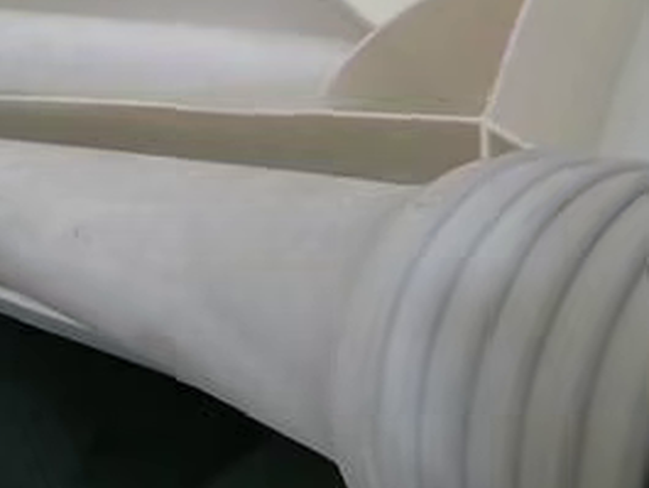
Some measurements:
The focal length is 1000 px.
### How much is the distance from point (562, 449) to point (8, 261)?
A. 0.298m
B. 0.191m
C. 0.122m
C.

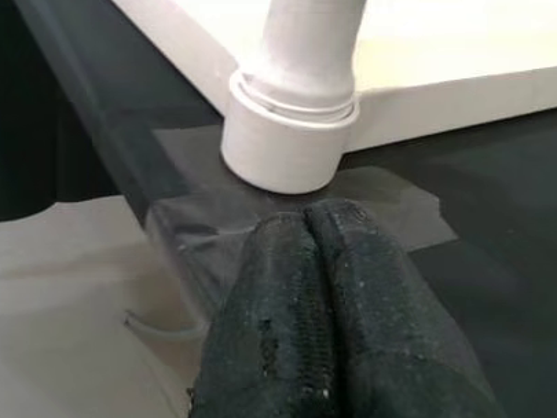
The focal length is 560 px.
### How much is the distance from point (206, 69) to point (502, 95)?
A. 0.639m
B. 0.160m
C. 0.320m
B.

